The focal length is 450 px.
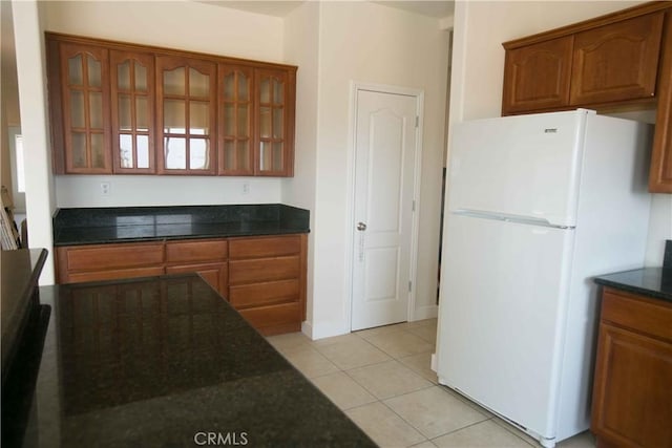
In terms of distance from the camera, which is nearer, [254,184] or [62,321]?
[62,321]

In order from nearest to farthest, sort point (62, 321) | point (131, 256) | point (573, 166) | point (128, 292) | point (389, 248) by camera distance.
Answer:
1. point (62, 321)
2. point (128, 292)
3. point (573, 166)
4. point (131, 256)
5. point (389, 248)

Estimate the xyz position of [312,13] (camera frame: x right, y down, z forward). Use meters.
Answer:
(-0.18, -1.65, 3.51)

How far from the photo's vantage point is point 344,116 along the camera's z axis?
362 centimetres

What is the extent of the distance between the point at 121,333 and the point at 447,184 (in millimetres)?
2064

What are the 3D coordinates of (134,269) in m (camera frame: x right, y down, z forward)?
(-1.40, 0.31, 3.12)

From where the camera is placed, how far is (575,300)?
221 centimetres

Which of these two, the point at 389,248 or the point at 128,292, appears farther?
the point at 389,248

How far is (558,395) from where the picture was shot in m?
2.23

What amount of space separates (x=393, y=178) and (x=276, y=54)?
60.3 inches

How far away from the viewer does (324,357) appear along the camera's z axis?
3.35 meters

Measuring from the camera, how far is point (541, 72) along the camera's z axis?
8.55ft

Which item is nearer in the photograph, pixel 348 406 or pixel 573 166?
pixel 573 166

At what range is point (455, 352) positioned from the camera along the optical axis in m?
2.74

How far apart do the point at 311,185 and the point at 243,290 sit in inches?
39.0

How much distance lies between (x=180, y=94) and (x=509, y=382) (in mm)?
2991

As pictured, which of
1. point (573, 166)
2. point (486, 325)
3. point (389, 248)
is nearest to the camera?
point (573, 166)

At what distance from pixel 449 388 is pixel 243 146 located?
2.43 meters

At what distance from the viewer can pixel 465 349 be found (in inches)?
105

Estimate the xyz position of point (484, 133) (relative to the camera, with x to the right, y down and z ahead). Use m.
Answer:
(0.82, -0.50, 2.48)

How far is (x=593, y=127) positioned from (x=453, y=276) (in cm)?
111

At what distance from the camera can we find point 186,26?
3652mm

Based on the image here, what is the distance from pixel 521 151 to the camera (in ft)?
7.50
